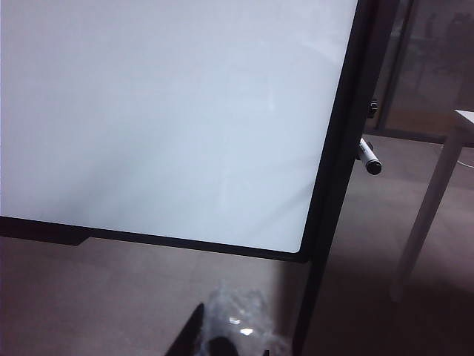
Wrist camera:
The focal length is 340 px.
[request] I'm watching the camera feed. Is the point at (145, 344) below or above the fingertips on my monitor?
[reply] below
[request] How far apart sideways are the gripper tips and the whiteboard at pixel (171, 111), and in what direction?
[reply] left 8.3 centimeters
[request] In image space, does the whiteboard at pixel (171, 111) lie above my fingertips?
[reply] yes
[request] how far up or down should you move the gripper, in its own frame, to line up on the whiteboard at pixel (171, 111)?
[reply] down 6.5 centimeters
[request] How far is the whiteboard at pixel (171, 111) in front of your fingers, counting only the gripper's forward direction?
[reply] 32.8 centimeters
